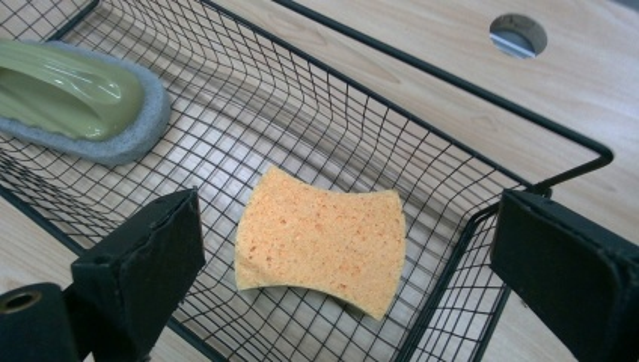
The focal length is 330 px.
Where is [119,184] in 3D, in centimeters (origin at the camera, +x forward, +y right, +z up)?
(23.5, -14.4, -0.3)

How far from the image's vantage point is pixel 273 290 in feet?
0.694

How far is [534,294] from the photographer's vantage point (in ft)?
0.250

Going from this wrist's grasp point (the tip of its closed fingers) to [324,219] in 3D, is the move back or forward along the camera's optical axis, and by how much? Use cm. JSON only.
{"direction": "forward", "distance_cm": 8.7}

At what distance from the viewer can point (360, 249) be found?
0.193 meters

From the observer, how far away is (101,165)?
0.790 ft

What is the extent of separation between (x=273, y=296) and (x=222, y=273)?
0.121 feet

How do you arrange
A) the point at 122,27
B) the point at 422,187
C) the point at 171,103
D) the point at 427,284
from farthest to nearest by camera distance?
1. the point at 122,27
2. the point at 171,103
3. the point at 422,187
4. the point at 427,284

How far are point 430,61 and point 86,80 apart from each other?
0.839 ft

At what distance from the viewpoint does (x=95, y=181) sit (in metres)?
0.236

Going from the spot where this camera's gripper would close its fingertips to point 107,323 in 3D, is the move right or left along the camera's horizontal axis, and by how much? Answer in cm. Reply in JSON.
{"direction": "left", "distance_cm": 4.7}

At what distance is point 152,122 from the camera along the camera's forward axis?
23.3 cm

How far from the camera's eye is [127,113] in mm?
224

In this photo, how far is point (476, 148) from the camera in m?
0.248

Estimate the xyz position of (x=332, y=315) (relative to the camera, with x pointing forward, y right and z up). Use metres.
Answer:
(0.207, 0.008, -0.085)

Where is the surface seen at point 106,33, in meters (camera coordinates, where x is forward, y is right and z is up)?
(0.279, -0.183, 0.126)

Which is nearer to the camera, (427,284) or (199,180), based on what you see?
(427,284)

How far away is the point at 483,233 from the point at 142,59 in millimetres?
299

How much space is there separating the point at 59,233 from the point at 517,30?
0.376m

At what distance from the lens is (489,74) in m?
0.270

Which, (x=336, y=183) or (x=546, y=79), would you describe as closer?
(x=336, y=183)

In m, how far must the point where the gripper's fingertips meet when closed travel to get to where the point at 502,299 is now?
0.086

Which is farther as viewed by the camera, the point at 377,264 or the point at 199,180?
the point at 199,180

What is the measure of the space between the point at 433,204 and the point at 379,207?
0.173 feet

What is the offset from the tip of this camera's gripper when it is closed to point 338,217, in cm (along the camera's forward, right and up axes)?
(8.7, 0.3, -1.6)

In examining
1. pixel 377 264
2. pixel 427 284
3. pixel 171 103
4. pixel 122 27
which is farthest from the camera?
pixel 122 27

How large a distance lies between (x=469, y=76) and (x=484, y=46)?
0.036 m
